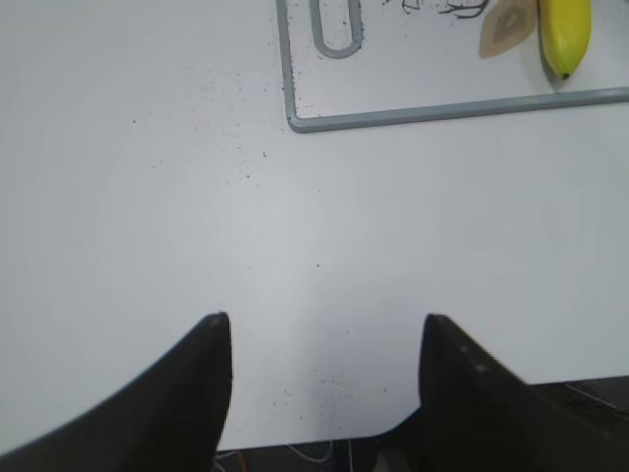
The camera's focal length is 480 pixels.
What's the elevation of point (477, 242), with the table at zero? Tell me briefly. It's 0.0 centimetres up.
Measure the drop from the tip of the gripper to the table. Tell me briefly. The drop is 23.1 centimetres.
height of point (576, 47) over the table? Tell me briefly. It's 3.2 centimetres up.
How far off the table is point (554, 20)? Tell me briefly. It's 3.2 centimetres up.
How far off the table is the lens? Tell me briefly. The camera is at 35.5 centimetres.
